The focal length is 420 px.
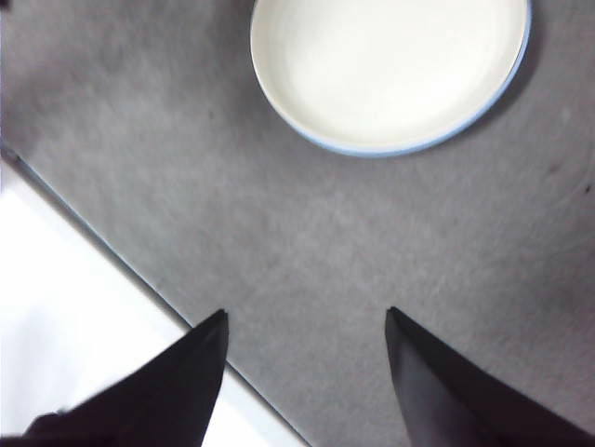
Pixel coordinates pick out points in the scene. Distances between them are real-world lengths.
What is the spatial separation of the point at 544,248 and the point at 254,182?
0.724ft

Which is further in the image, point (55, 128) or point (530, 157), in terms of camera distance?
point (55, 128)

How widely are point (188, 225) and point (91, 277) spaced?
4.14 inches

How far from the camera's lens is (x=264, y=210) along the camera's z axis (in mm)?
346

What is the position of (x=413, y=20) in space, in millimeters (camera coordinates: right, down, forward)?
(85, -159, 331)

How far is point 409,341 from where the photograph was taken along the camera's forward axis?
0.099 m

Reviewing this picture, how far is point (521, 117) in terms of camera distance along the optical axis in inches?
11.80

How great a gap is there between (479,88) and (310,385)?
0.802ft

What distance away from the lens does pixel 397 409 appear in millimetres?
286

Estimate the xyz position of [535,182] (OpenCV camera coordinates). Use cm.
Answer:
(15.7, -2.7, 28.8)

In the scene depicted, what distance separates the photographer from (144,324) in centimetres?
35.7

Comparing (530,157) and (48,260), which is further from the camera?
(48,260)

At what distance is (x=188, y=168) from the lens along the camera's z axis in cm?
37.6

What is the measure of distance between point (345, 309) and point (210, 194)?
6.01 inches

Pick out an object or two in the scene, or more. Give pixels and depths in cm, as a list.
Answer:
- cream plate [390, 65]: 32.9 cm

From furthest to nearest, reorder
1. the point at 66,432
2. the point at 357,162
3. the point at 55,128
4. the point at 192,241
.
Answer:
the point at 55,128 → the point at 192,241 → the point at 357,162 → the point at 66,432

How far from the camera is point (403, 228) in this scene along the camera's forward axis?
30.9cm

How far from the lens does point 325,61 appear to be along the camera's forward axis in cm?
34.7
